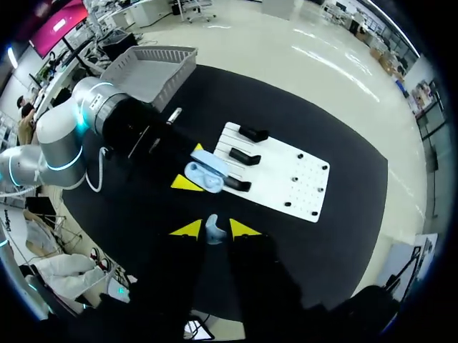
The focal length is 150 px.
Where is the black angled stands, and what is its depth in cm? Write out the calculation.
Pixel: (252, 133)
Endpoints: (238, 132), (267, 137)
Size in pixels = sqrt((267 - 238)**2 + (137 - 132)**2) = 29 px
Actual size ~ 6.5 cm
Depth = focal length * actual size / size in pixels = 150 * 6.5 / 29 = 33.6 cm
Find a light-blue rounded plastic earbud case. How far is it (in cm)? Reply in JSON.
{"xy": [203, 175], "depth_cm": 17.6}
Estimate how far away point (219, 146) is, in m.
0.34
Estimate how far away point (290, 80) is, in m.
0.49
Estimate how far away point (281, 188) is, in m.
0.32
